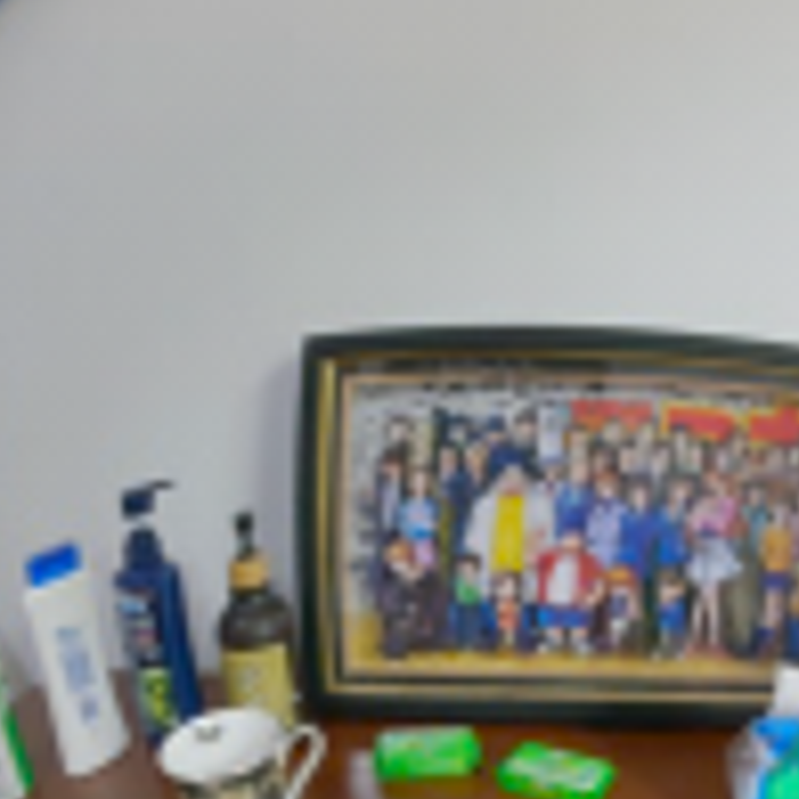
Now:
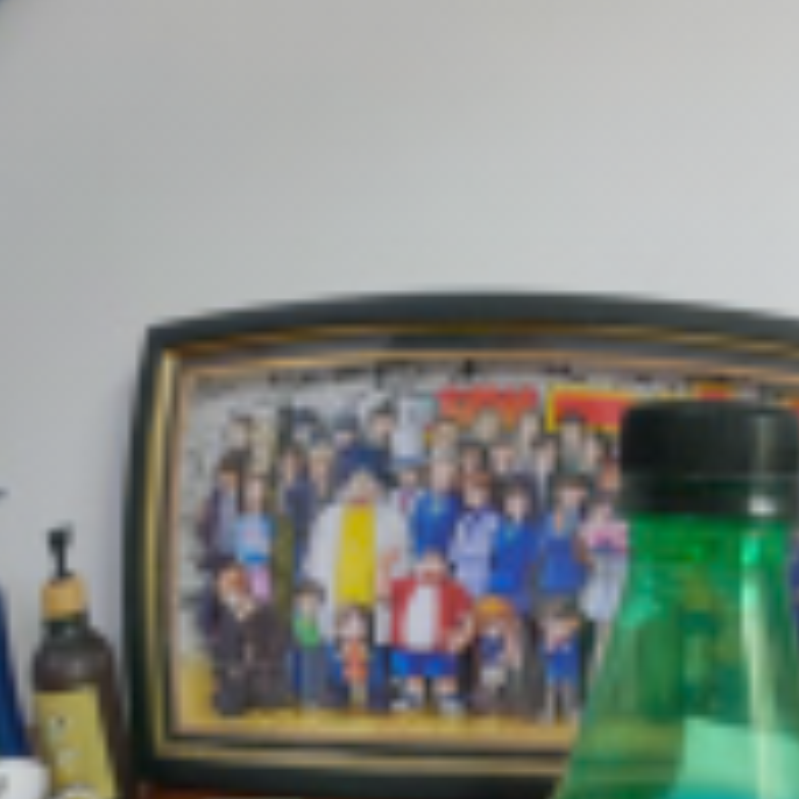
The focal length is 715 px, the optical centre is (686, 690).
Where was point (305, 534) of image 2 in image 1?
[464, 515]
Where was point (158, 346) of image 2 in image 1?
[318, 355]
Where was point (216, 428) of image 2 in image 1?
[375, 424]
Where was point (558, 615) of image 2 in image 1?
[669, 581]
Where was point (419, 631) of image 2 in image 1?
[561, 592]
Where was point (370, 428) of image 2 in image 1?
[516, 430]
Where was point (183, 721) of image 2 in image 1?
[350, 665]
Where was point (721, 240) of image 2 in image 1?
[793, 275]
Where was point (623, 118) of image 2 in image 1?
[712, 163]
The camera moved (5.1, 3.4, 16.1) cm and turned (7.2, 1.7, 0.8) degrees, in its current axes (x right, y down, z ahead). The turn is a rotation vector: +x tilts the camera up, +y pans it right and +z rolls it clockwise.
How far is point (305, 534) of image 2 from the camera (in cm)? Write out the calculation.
Same point in image 1: (464, 515)
Lens distortion: too large to triangulate
Depth by eye ~ 43.4 cm
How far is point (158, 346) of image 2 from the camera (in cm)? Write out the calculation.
Same point in image 1: (318, 355)
Lens distortion: too large to triangulate
Depth by eye ~ 36.2 cm
